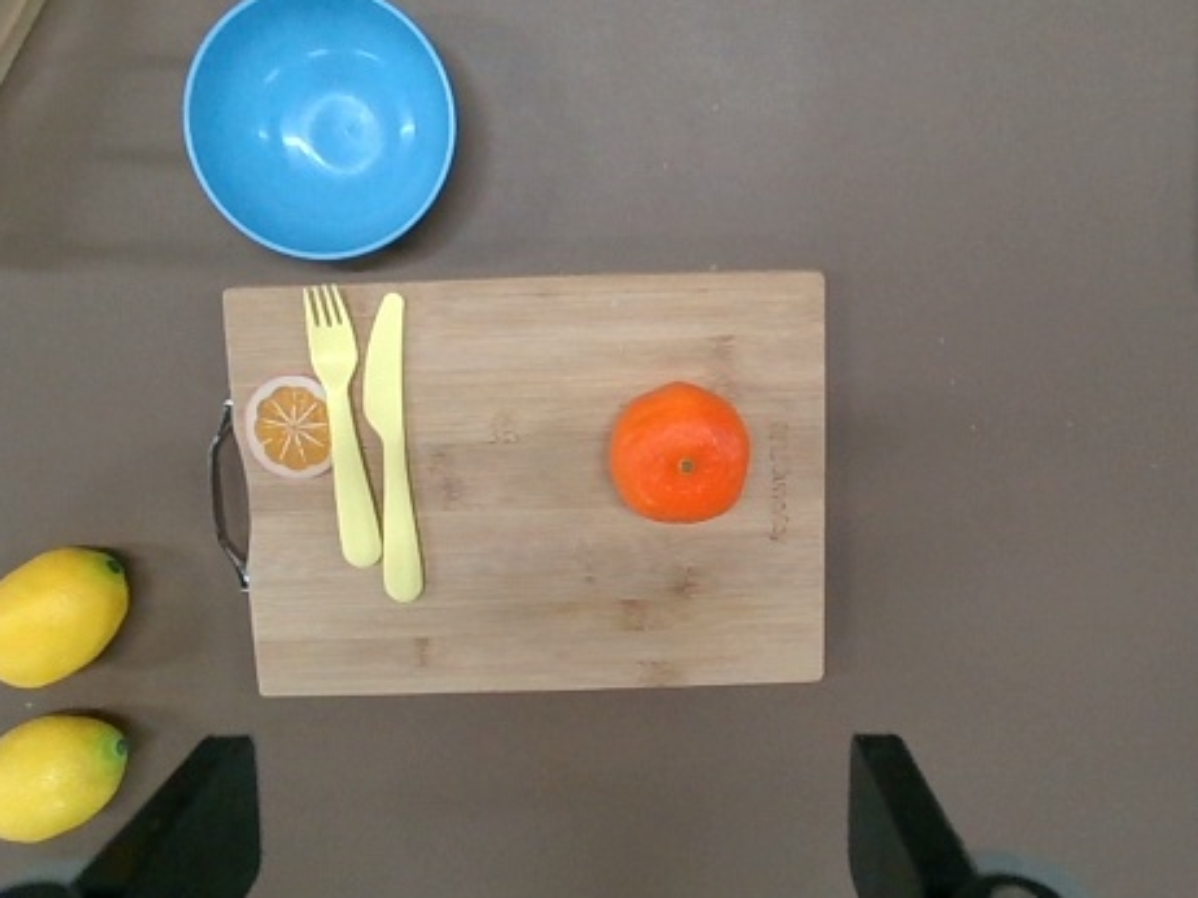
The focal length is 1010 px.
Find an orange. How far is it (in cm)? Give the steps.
Location: (678, 455)
Endpoints: (610, 451), (750, 451)
Size in pixels = 750 − 610 = 140 px
Real size ≈ 7.1 cm
Depth = focal length × real size / size in pixels = 1010 × 7.1 / 140 = 51.2 cm
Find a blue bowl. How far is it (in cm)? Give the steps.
Location: (320, 107)
Endpoints: (185, 120), (455, 120)
Size in pixels = 455 − 185 = 270 px
Real size ≈ 13.3 cm
Depth = focal length × real size / size in pixels = 1010 × 13.3 / 270 = 49.8 cm
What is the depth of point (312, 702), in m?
0.59
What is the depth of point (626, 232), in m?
0.56
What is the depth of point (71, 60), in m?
0.54
